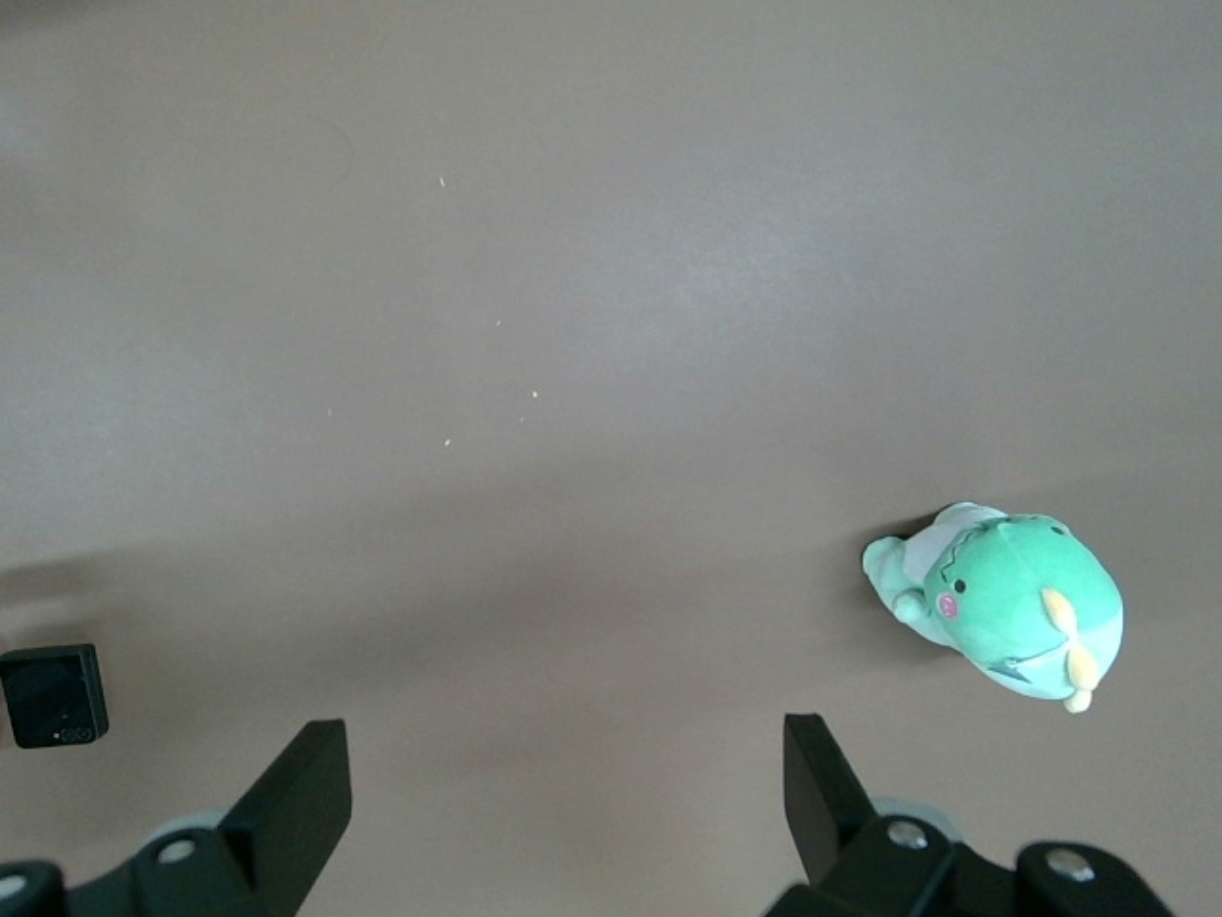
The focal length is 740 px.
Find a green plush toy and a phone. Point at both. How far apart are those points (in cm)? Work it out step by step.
Green plush toy: pixel (1007, 602), depth: about 42.5 cm
Phone: pixel (52, 698), depth: about 61.9 cm
Difference across the image: about 71.3 cm
Depth difference = 61.9 - 42.5 = 19.4 cm
Total distance = sqrt(difference across the image^2 + depth difference^2) = sqrt(71.3^2 + 19.4^2) = 73.9 cm
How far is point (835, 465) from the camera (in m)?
0.593
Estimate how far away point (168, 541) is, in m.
0.613
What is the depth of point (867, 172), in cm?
56.1
